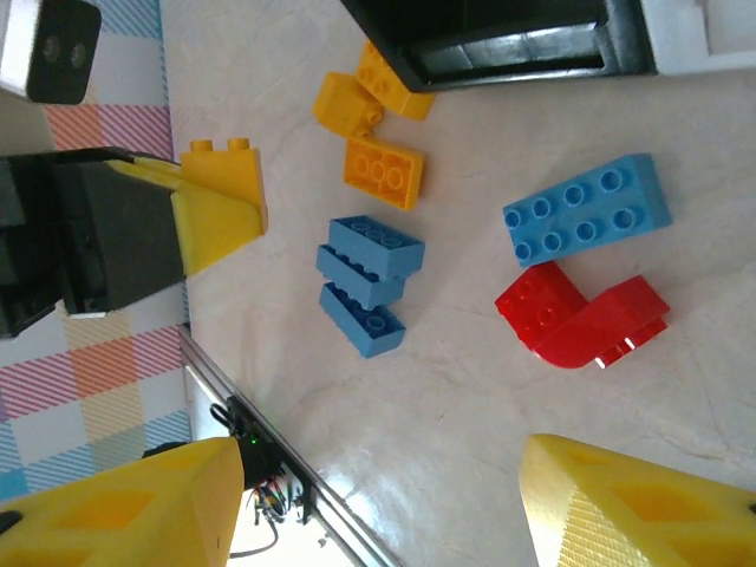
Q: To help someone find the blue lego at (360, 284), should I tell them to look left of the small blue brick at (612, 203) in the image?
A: yes
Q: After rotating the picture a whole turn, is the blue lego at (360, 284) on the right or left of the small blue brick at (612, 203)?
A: left
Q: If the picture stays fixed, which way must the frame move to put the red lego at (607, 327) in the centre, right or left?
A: right
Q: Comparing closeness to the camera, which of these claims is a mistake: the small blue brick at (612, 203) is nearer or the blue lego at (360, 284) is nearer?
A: the blue lego is nearer
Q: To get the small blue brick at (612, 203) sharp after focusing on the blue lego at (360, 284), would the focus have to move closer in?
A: yes
